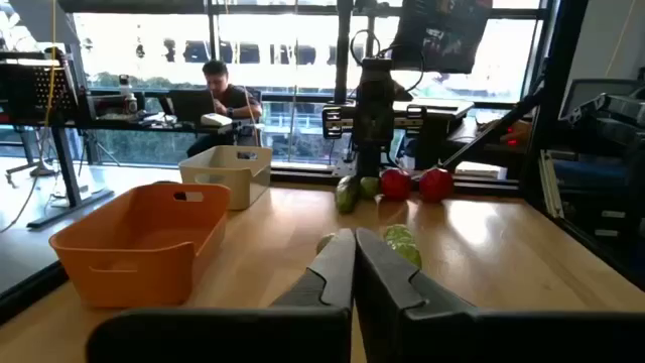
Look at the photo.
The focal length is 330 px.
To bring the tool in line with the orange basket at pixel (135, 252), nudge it left.
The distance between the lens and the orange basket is 12.1 inches.
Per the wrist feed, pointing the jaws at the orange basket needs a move down.
